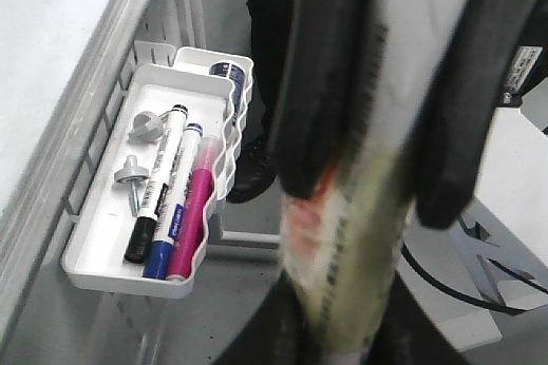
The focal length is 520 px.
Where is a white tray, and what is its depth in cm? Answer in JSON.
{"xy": [95, 264], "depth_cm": 35.9}
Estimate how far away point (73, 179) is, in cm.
23.4
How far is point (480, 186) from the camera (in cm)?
41.1
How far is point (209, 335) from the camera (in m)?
1.02
